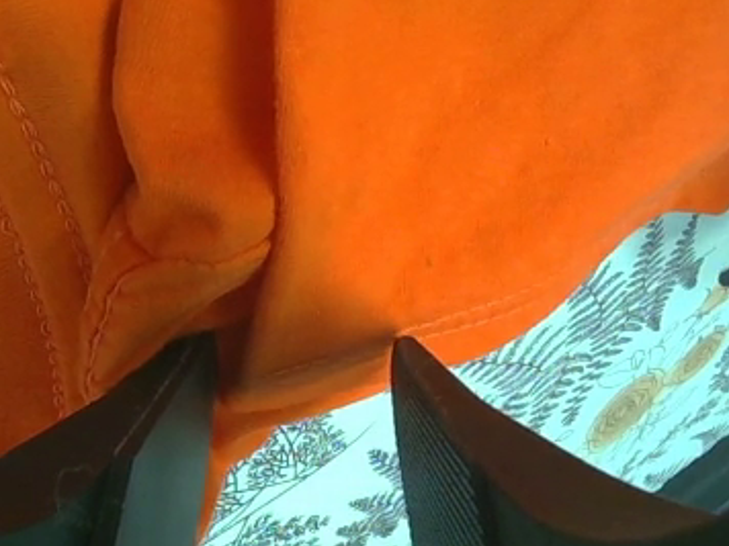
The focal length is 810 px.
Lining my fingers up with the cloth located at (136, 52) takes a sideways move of 2 centimetres left.
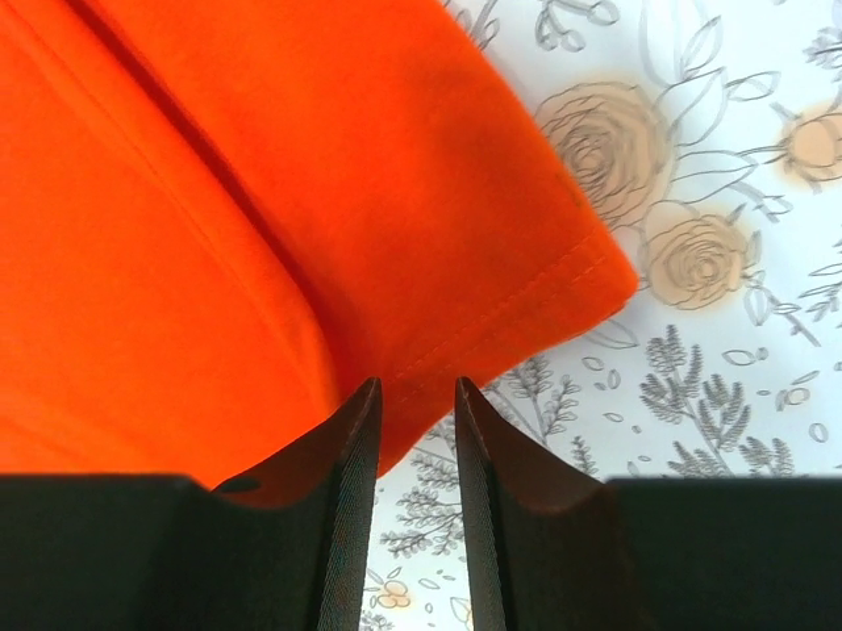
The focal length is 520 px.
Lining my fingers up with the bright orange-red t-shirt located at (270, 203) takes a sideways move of 4 centimetres left.
